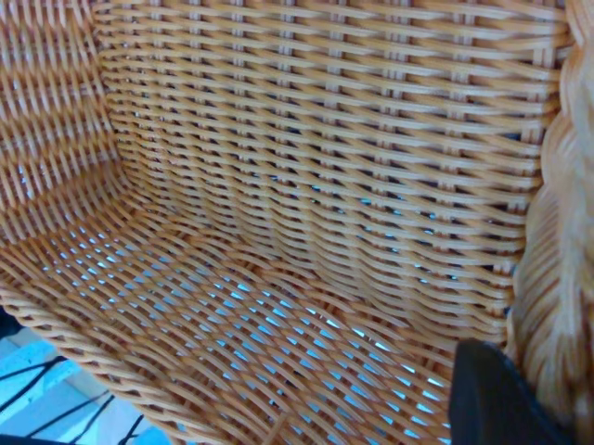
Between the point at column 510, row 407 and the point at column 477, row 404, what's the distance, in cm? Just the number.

0.5

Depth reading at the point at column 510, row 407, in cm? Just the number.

9.6

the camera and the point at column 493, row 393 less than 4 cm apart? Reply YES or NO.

NO

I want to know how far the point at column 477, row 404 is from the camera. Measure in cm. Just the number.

9.8

